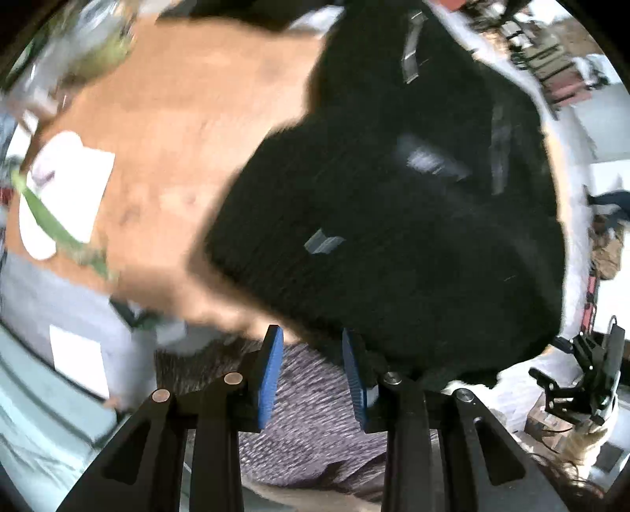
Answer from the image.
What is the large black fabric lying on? A wooden tabletop
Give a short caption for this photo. Robot gripper beside black fabric on a table
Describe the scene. A wrist camera looks down at a wooden table with a large black fuzzy fabric spread over it, dotted with pieces of shiny clear material. Two black gripper fingers with blue tips reach in from the bottom, near a grey heathered fabric. White paper and a green leaf-like item sit at the left, and another black robotic device is visible at the right.
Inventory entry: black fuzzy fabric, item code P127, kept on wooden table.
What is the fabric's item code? P127
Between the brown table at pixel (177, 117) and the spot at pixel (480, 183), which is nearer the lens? The brown table at pixel (177, 117)
